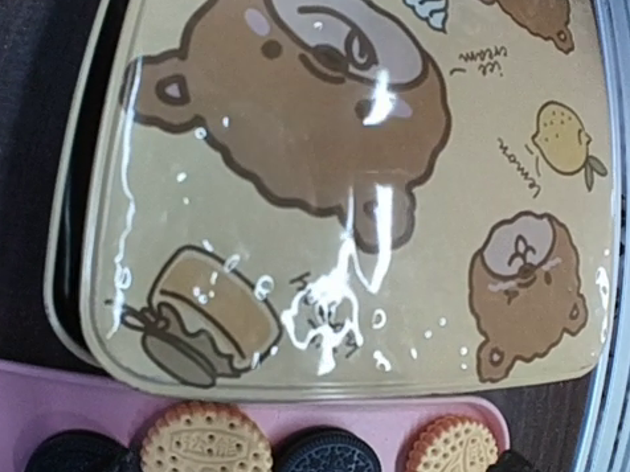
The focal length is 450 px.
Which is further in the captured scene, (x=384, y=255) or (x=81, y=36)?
(x=81, y=36)

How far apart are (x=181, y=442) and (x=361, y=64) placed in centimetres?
13.5

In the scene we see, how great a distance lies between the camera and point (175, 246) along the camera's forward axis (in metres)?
0.10

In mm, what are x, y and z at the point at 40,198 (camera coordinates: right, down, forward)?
(-100, -14, 142)

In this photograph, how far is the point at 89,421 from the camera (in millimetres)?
137

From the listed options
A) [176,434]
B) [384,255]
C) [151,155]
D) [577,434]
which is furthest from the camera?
[577,434]

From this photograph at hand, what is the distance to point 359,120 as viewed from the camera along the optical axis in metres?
0.12

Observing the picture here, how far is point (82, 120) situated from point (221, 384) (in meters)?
0.07

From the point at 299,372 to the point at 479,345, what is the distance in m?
0.06

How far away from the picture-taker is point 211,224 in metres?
0.10

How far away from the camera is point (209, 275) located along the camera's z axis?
0.10m

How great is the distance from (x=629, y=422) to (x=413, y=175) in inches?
10.33

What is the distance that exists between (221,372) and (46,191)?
0.10m

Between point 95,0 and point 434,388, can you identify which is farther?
point 95,0

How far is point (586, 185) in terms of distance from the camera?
0.15m

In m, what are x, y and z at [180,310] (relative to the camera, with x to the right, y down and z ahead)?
(-0.030, 0.016, 0.095)

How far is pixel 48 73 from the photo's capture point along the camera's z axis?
0.14 meters

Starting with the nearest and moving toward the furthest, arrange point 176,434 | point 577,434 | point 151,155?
point 151,155 < point 176,434 < point 577,434

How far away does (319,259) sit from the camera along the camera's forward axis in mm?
110

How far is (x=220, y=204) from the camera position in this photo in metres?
0.10

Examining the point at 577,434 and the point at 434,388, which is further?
the point at 577,434

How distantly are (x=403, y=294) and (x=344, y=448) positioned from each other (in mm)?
78

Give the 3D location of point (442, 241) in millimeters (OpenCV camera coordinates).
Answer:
(36, 1, 124)
